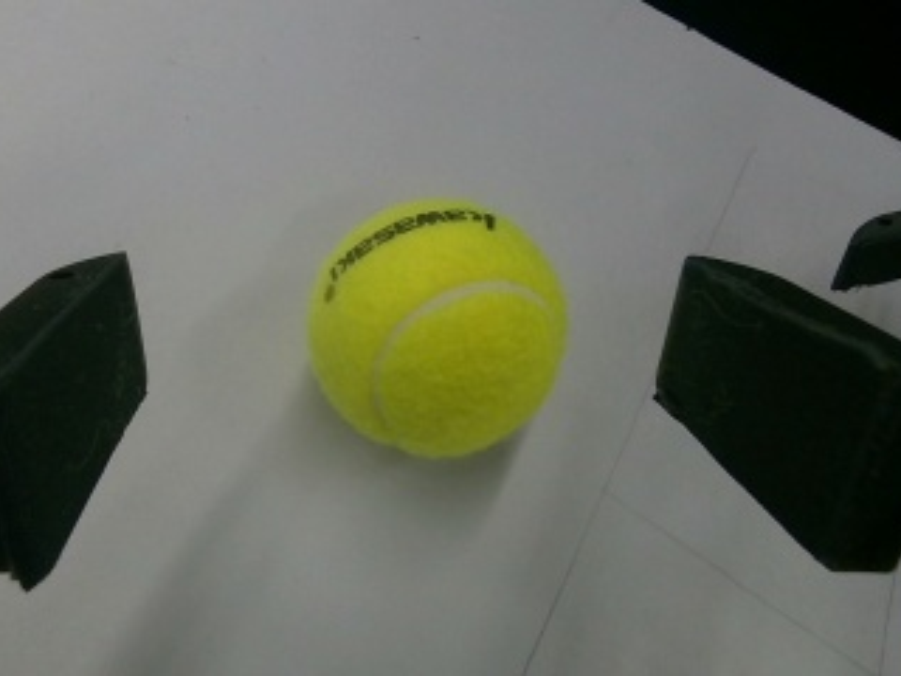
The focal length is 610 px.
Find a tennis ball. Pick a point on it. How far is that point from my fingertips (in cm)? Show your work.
Where the fingertips would meet: at (390, 311), depth ≈ 10.8 cm
Tennis ball: at (435, 302), depth ≈ 13.2 cm
Ahead = object depth - fingertip depth = 13.2 - 10.8 = 2.4 cm
Right of the fingertips ≈ 1.1 cm
Down from the fingertips ≈ -0.3 cm
Total distance = √(ahead² + right² + down²) = √(2.4² + 1.1² + (-0.3)²) = 2.7 cm
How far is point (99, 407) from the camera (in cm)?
8.3
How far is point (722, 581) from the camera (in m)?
0.182
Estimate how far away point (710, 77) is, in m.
0.294
